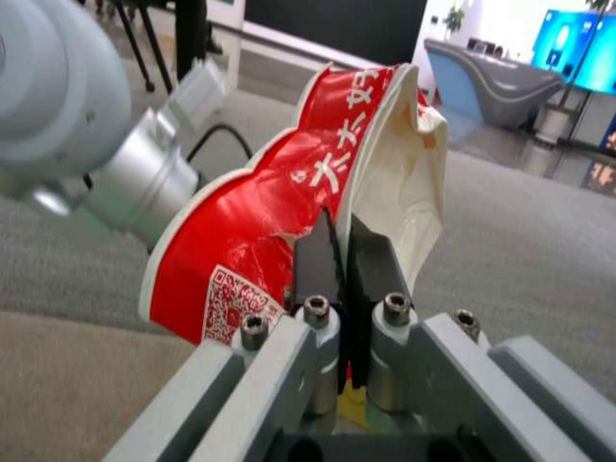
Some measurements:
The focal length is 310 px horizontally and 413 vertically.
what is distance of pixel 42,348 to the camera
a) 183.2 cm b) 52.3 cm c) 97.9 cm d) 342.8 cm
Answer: b
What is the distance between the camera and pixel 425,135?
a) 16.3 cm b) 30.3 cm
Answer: a
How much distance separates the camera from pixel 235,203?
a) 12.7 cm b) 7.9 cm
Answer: a
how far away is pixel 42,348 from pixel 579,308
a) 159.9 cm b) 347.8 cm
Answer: a
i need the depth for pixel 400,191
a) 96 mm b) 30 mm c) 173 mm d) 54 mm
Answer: c
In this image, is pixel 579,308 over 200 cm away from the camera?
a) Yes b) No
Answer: b
